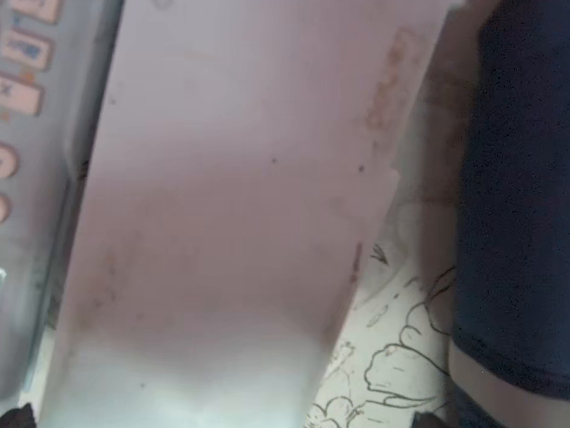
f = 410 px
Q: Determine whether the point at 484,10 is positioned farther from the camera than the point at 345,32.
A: yes
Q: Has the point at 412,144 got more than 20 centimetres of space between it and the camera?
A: no
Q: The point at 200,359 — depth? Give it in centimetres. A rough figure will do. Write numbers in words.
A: nine centimetres
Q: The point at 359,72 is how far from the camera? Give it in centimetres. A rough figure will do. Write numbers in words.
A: eight centimetres
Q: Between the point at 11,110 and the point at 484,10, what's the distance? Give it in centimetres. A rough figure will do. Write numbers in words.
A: eleven centimetres
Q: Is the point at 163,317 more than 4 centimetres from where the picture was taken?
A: yes
